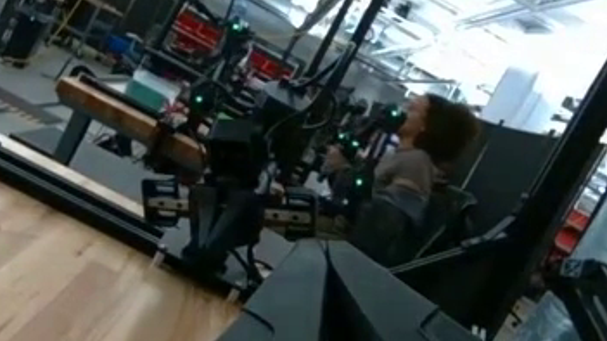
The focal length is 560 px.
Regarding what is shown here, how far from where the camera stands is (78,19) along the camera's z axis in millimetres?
5228

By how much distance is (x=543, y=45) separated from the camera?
16.161 feet

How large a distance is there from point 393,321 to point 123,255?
64.9 centimetres

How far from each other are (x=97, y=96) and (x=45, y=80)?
4.124 m

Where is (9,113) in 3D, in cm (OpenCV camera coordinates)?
(-213.9, -41.5, 395.8)

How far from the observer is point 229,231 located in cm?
56.3

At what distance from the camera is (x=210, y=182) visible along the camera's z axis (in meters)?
0.576

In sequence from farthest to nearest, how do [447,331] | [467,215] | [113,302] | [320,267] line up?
[467,215] > [113,302] > [320,267] > [447,331]

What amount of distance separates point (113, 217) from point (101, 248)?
7.6 centimetres

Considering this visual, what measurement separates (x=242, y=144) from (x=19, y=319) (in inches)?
10.14

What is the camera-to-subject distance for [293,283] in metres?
0.083

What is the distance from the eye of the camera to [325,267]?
90 mm

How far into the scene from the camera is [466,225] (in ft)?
7.639

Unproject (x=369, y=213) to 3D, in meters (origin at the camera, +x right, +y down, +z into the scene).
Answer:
(0.224, 0.150, 1.951)

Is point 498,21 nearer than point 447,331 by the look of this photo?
No

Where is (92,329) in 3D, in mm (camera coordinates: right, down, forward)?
(-189, 142, 491)

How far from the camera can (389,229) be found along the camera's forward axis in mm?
1942

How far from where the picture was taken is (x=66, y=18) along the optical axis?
5.179 metres

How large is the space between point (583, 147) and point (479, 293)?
0.759 feet

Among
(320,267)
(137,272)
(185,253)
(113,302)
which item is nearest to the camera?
(320,267)

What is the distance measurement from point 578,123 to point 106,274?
2.006 ft

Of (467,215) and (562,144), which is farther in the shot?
(467,215)

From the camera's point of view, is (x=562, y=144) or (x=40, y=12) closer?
(x=562, y=144)
